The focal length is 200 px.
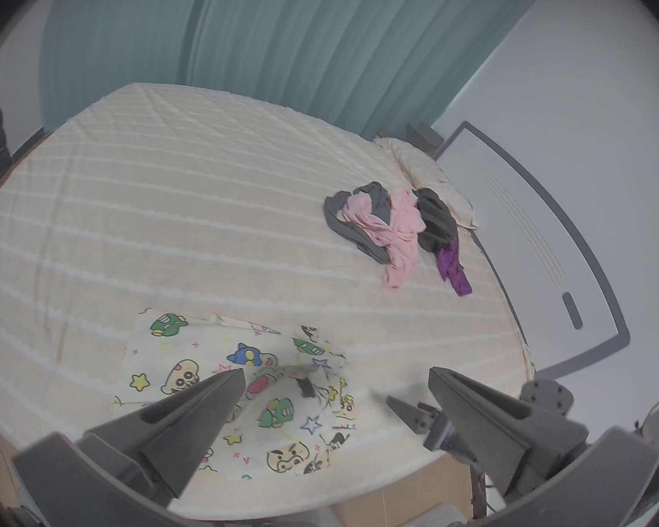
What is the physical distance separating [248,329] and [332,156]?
721 millimetres

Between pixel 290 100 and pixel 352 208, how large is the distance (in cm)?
114.0

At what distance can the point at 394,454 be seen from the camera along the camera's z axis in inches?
9.77

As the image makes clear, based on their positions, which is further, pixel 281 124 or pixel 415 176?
pixel 415 176

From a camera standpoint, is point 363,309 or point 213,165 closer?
point 363,309

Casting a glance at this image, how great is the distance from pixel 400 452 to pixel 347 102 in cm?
168.6

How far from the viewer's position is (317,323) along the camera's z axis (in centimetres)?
34.0

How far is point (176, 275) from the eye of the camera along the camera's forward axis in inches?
11.00

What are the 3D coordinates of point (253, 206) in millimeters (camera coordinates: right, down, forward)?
(-168, -128, 431)

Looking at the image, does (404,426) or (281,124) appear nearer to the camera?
(404,426)

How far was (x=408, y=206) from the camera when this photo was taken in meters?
0.526

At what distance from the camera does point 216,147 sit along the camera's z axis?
501 mm

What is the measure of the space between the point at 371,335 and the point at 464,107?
1679mm

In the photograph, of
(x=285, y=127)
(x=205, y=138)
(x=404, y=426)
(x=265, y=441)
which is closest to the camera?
(x=265, y=441)

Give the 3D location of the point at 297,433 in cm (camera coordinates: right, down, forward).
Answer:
(-4.2, 21.2, 20.1)

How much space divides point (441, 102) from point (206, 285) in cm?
189.9

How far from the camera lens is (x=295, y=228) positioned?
444 millimetres

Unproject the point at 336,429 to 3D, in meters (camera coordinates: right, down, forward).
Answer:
(0.009, 0.233, 0.231)

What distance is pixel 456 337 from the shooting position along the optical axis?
0.472 m

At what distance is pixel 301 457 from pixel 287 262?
317 mm

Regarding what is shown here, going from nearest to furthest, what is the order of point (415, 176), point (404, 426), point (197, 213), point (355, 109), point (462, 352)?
point (404, 426)
point (197, 213)
point (462, 352)
point (415, 176)
point (355, 109)

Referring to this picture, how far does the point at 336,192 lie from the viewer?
56.8cm

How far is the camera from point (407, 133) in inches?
56.50
